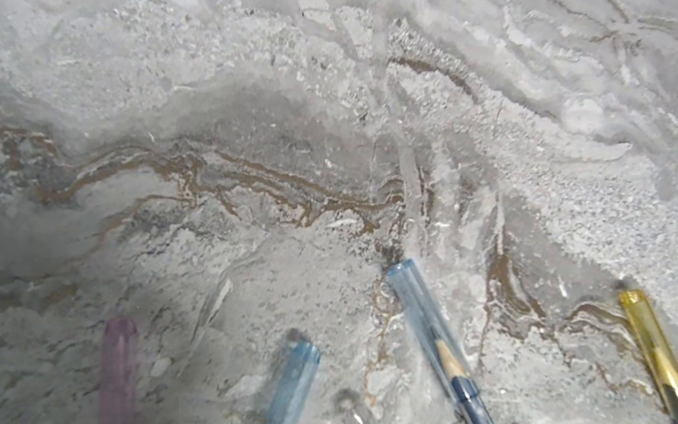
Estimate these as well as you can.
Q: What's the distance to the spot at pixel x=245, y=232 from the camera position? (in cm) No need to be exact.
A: approx. 15 cm
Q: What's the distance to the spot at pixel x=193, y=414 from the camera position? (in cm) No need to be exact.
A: approx. 13 cm
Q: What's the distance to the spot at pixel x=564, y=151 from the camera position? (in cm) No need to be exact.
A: approx. 21 cm
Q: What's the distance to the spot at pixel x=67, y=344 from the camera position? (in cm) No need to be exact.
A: approx. 12 cm
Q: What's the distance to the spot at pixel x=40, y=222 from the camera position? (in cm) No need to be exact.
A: approx. 13 cm
